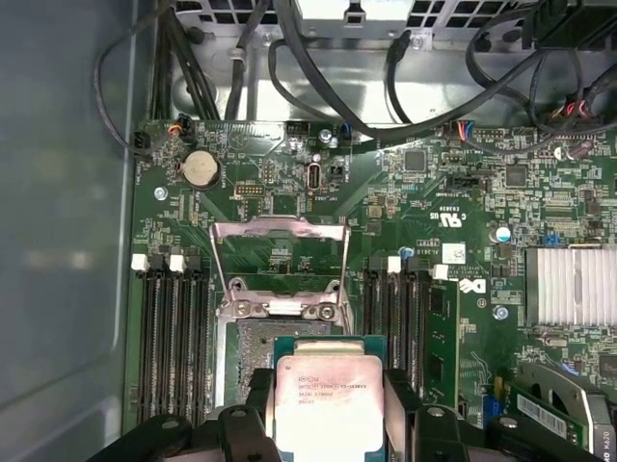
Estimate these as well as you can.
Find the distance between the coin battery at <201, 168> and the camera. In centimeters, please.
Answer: 21.6
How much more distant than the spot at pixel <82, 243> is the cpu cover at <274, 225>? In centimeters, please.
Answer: 3.9
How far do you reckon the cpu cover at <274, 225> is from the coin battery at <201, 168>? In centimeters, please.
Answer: 5.2
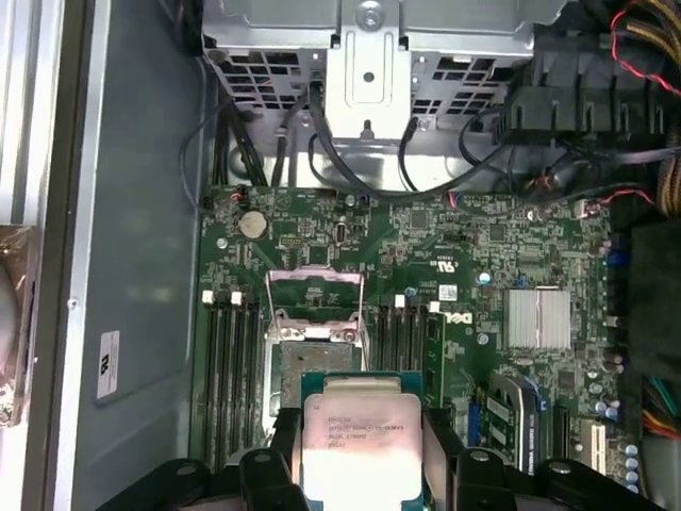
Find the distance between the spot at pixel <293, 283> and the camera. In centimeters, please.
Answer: 31.2
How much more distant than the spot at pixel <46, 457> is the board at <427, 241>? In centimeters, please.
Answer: 15.3
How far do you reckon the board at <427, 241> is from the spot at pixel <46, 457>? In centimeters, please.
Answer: 25.1
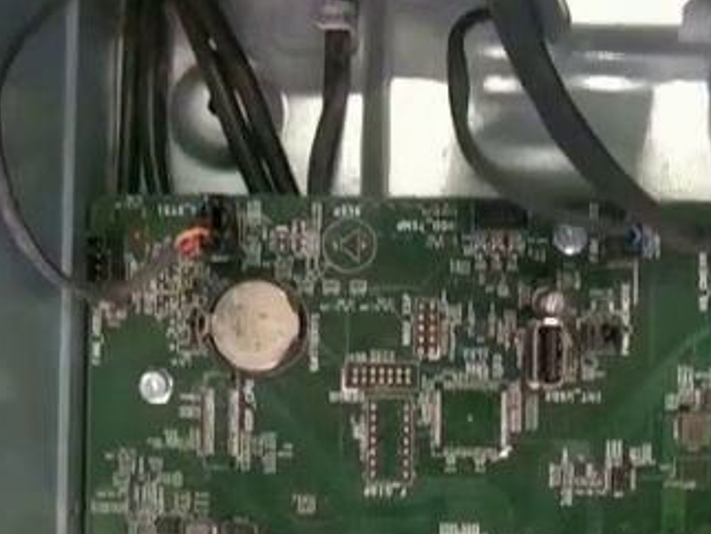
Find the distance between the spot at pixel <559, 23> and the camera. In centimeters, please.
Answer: 12.4
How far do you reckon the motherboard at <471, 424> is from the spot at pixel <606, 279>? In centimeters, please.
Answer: 4.5
